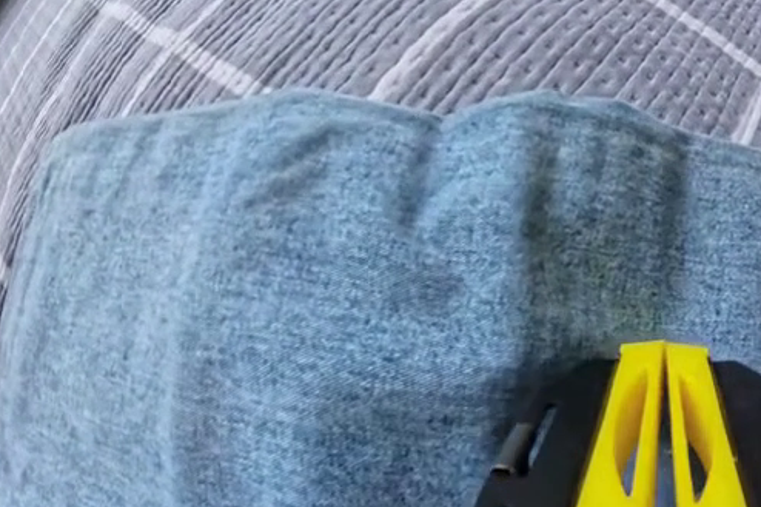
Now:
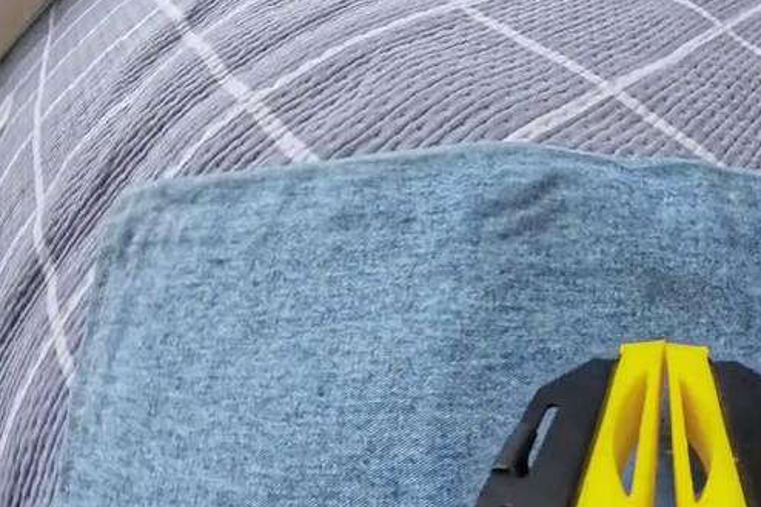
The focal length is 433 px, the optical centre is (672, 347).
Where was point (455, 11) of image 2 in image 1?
out of view
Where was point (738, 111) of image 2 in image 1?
out of view
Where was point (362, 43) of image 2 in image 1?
out of view
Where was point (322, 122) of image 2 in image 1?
[251, 40]
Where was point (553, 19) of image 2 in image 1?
out of view
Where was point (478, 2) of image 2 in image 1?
out of view
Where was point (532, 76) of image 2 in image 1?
out of view
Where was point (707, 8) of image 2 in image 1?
out of view
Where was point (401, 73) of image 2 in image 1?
out of view
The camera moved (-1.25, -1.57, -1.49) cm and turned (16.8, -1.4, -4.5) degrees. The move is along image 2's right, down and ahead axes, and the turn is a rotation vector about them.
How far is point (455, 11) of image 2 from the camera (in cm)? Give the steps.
Same point in image 1: out of view, so can't triangulate
Depth by eye ~ 56.6 cm
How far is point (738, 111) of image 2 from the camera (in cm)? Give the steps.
Same point in image 1: out of view, so can't triangulate
Depth by eye ~ 69.3 cm
